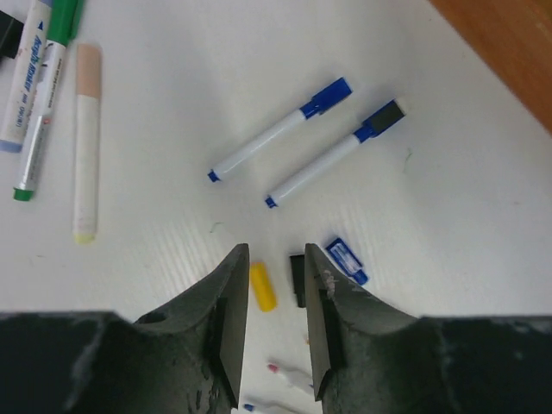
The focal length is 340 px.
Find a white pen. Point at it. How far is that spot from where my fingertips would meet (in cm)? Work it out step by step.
Where the fingertips would meet: at (276, 250), depth: about 14.9 cm
White pen: at (338, 90), depth: about 20.7 cm
Ahead = object depth - fingertip depth = 20.7 - 14.9 = 5.8 cm
Right of the fingertips: about 3.8 cm
Down from the fingertips: about -9.0 cm
Straight-line distance = sqrt(ahead^2 + right^2 + down^2) = sqrt(5.8^2 + 3.8^2 + (-9.0)^2) = 11.4 cm
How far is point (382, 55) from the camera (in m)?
0.219
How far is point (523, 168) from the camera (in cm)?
22.9
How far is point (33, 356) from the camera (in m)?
0.031
